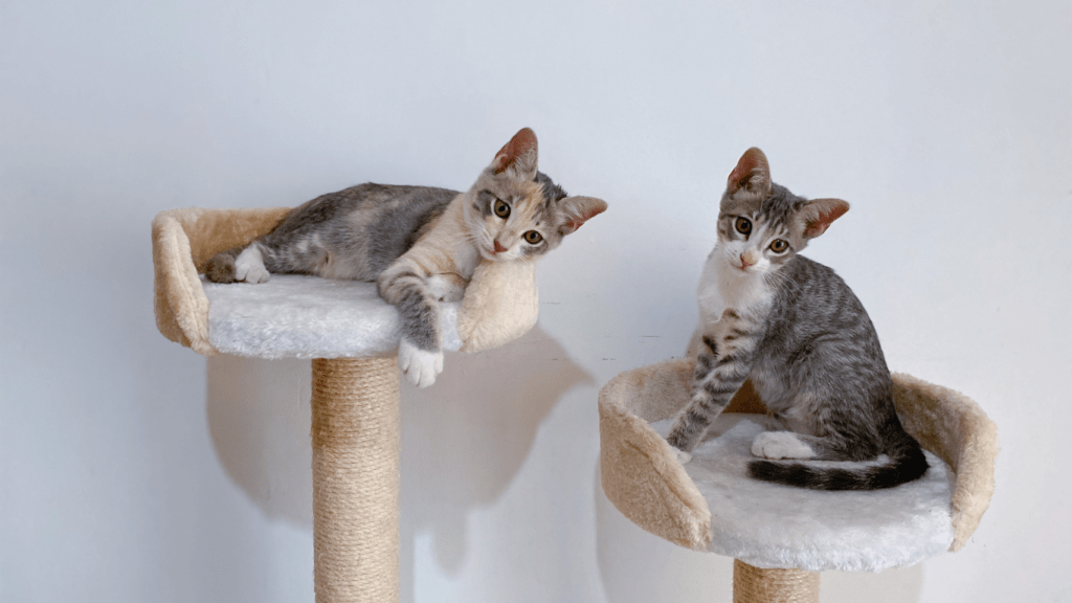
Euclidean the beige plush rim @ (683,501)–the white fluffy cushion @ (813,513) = 4.5 in
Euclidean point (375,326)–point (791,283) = 17.0 in
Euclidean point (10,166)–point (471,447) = 24.8 in
